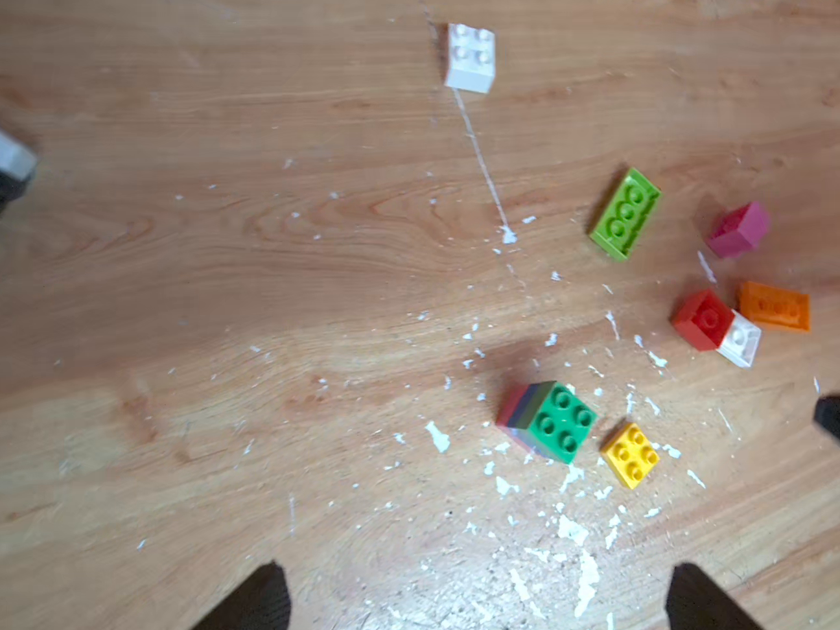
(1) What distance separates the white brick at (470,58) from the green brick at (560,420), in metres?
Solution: Estimated: 0.236 m.
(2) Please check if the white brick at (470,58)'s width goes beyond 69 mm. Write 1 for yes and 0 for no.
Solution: 0
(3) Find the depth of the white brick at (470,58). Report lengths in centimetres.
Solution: Somewhere near 29.9 cm.
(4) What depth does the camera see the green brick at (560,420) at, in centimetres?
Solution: 24.2 cm.
